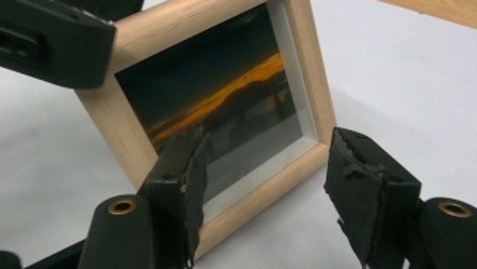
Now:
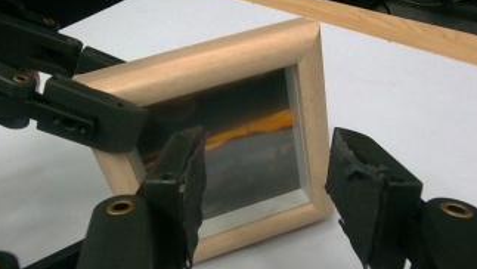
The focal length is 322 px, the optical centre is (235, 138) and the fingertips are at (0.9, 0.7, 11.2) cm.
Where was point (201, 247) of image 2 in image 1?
[204, 236]
